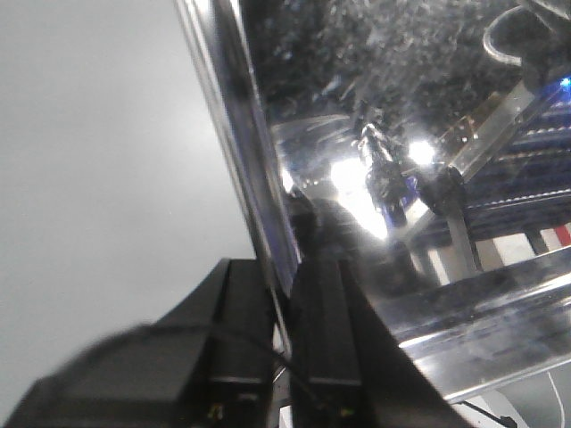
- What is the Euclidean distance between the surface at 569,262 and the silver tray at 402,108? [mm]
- around 123 mm
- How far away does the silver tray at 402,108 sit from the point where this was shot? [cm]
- around 18 cm
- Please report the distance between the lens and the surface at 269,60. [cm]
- around 15 cm
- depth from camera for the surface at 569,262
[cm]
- around 22 cm
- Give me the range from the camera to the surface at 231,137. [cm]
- around 14 cm
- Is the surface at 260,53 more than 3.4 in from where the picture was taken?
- yes
